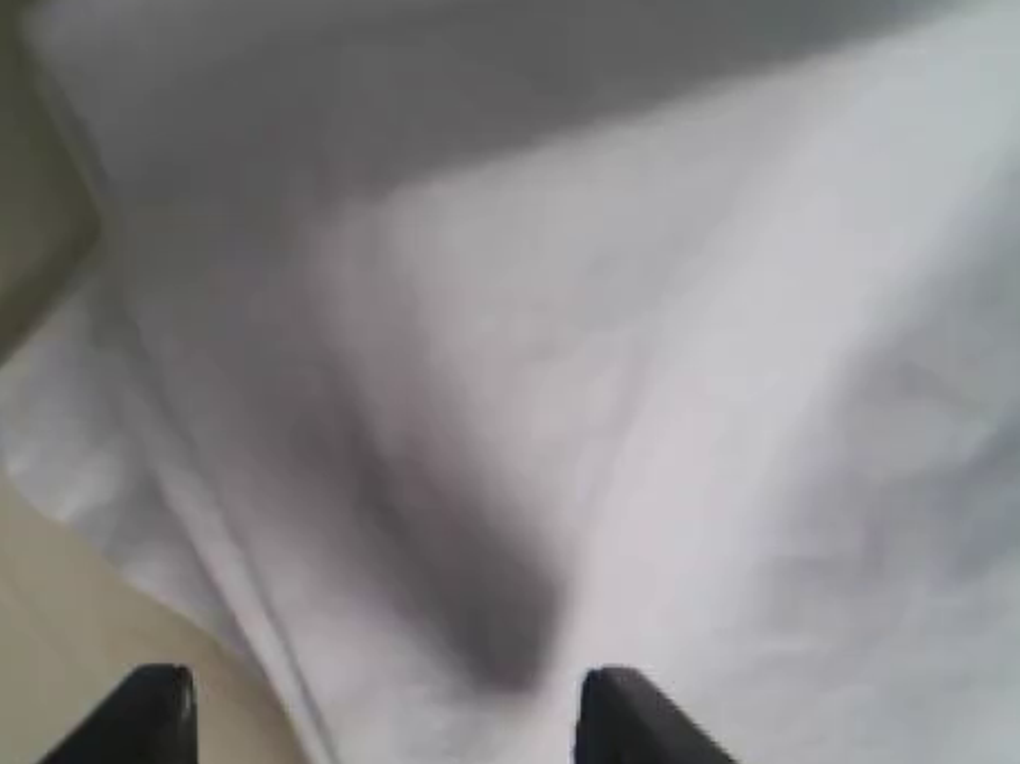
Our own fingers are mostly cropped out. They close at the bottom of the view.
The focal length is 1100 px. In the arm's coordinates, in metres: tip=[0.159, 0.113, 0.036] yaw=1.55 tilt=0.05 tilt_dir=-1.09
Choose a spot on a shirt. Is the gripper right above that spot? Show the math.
Shirt: pixel (682, 350)
Spot straight below the gripper: (391, 539)
Gap right in the picture ≈ 0.038 m
Gap up in the picture ≈ 0.030 m
Picture right, in the arm's axes = (cos(yaw), sin(yaw)) = (cos(1.55), sin(1.55)) = (0.021, 1.000)
Picture up, in the arm's axes = (-sin(yaw), cos(yaw)) = (-1.000, 0.021)
Move = gap right * picture right + gap up * picture up = 0.038 * (0.021, 1.000) + 0.030 * (-1.000, 0.021) = (-0.029, 0.039) m
Goal = tip + move = (0.159, 0.113) + (-0.029, 0.039) = (0.130, 0.152) m
Distance to move = sqrt((-0.029)^2 + 0.039^2) = 0.049 m
Lined up (within 0.02 m)? 0.049 >= 0.02, so no
